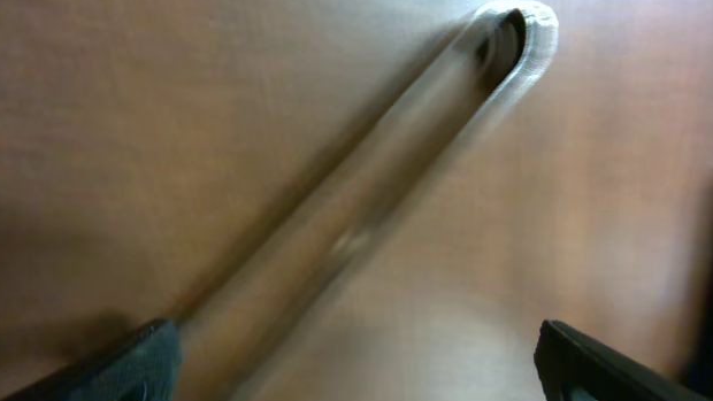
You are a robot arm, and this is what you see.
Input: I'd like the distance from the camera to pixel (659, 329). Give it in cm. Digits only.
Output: 19.5
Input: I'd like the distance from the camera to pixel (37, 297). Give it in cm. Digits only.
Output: 10.7
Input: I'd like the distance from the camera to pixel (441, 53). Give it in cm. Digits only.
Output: 12.0
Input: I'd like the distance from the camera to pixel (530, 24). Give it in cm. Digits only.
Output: 12.6
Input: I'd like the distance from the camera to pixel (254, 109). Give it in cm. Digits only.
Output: 10.9
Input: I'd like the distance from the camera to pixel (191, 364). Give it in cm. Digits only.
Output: 12.7
